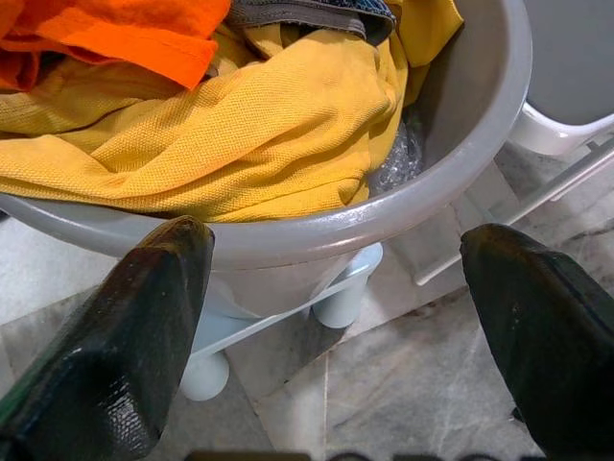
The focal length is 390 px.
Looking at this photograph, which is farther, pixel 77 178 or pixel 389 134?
pixel 389 134

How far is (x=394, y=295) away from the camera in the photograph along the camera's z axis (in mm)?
750

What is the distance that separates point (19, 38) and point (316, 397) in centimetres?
65.0

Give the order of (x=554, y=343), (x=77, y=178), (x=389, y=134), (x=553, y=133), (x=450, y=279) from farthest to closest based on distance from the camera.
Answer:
(x=450, y=279), (x=553, y=133), (x=389, y=134), (x=77, y=178), (x=554, y=343)

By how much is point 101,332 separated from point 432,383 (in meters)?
0.732

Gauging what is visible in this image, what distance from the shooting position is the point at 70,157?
0.136m

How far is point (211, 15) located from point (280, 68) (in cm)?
3.4

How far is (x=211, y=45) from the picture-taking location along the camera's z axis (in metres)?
0.148

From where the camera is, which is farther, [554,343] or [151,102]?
[151,102]

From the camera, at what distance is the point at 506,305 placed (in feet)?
0.269

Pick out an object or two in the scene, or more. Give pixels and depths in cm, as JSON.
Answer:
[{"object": "grey basin", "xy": [403, 217], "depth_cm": 14.7}]

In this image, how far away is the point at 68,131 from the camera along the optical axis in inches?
6.09

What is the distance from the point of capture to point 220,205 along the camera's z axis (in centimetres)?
14.9

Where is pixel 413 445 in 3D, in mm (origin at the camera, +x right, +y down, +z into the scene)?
(177, 362, 647)

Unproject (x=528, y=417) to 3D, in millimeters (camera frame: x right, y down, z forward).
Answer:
(43, 37, 75)

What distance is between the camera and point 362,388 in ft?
2.223

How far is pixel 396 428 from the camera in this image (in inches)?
25.82

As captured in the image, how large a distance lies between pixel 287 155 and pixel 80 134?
8.2 cm
